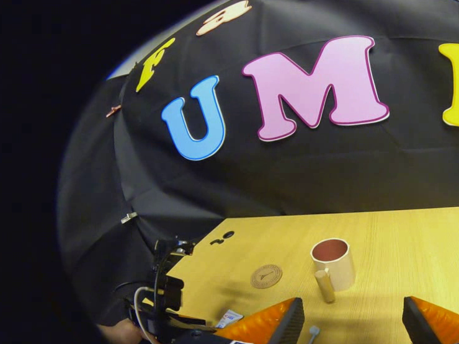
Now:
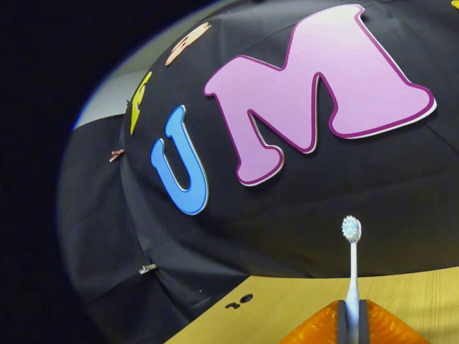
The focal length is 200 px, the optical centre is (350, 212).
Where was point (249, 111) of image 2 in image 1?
[279, 95]
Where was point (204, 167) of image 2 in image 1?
[226, 123]
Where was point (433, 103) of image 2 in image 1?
[387, 114]
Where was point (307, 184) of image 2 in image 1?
[306, 146]
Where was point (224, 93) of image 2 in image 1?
[262, 77]
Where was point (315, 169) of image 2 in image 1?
[313, 137]
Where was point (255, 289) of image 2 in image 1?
[235, 226]
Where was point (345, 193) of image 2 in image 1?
[328, 153]
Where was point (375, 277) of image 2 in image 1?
[334, 213]
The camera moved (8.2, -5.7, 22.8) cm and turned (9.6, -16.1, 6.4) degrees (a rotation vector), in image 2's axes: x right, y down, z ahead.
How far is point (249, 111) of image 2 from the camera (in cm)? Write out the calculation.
Match in image 1: (279, 95)
Lens distortion: too large to triangulate
Depth ≈ 26.4 cm
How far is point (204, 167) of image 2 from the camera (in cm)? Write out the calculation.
Match in image 1: (226, 123)
Lens distortion: too large to triangulate
Depth ≈ 35.4 cm
